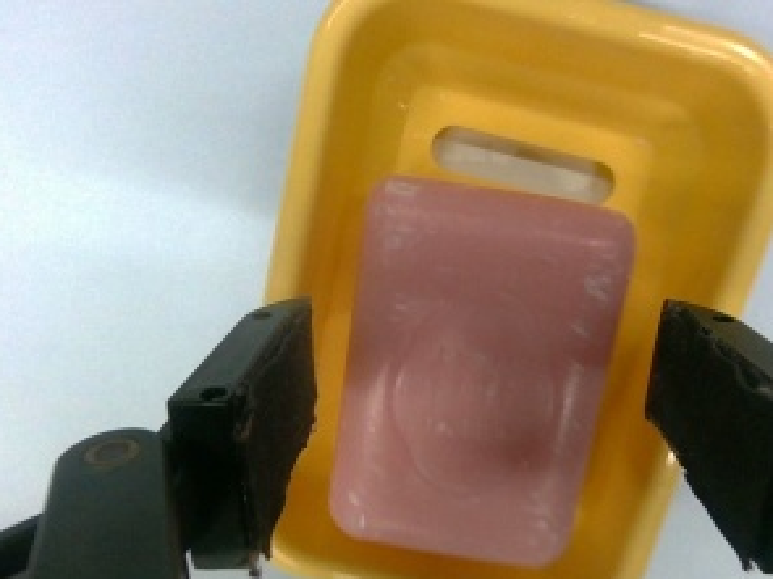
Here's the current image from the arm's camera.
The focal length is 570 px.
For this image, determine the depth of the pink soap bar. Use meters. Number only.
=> 0.106
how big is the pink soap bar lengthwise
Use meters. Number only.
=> 0.076
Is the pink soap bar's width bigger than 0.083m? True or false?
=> false
